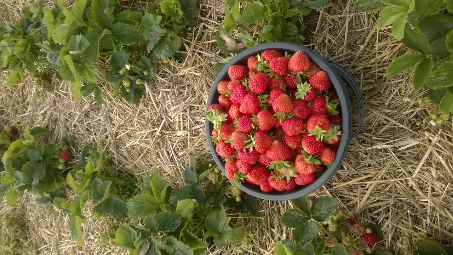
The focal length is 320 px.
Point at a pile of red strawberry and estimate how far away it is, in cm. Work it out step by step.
Position in the image: (276, 121)
Opposite edges: (269, 191), (281, 53)
Apparent span = √((281 - 269)² + (191 - 53)²) = 139 px
True span ≈ 24.2 cm
Distance = focal length × true span / apparent span = 320 × 24.2 / 139 = 55.7 cm
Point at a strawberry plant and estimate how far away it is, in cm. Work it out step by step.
Position in the image: (184, 214)
Opposite edges: (119, 228), (253, 199)
Apparent span = √((253 - 119)² + (228 - 199)²) = 137 px
True span ≈ 30.4 cm
Distance = focal length × true span / apparent span = 320 × 30.4 / 137 = 71.0 cm
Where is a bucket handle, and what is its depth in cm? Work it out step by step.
Position in the image: (355, 91)
Opposite edges: (337, 63), (356, 140)
Apparent span = √((356 - 337)² + (140 - 63)²) = 79 px
True span ≈ 14.7 cm
Distance = focal length × true span / apparent span = 320 × 14.7 / 79 = 59.5 cm
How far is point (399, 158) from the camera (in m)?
0.636
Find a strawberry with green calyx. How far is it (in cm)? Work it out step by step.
Position in the image: (278, 151)
Opposite edges: (267, 149), (292, 153)
Apparent span = √((292 - 267)² + (153 - 149)²) = 25 px
True span ≈ 4.4 cm
Distance = focal length × true span / apparent span = 320 × 4.4 / 25 = 56.3 cm
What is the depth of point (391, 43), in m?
0.636
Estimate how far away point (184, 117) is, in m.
0.838
